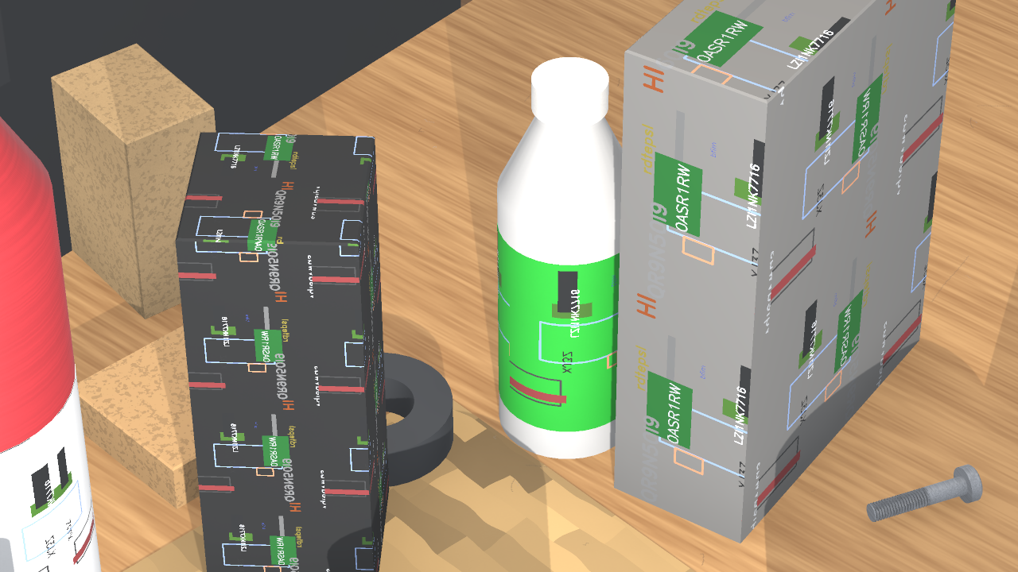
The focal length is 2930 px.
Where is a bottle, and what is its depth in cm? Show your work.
Position in the image: (561, 268)
Edges: (498, 256), (618, 259)
Size in the image = √((618 − 498)² + (259 − 256)²) = 120 px
Actual size ≈ 4.9 cm
Depth = focal length × actual size / size in the image = 2930 × 4.9 / 120 = 119.6 cm
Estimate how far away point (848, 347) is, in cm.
119.8
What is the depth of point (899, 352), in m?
1.254
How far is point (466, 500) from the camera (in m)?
1.192
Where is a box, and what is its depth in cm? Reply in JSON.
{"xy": [285, 351], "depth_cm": 106.6}
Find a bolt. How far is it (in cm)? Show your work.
Position in the image: (930, 495)
Edges: (867, 513), (980, 479)
Size in the image = √((980 − 867)² + (513 − 479)²) = 118 px
Actual size ≈ 4.9 cm
Depth = focal length × actual size / size in the image = 2930 × 4.9 / 118 = 121.7 cm
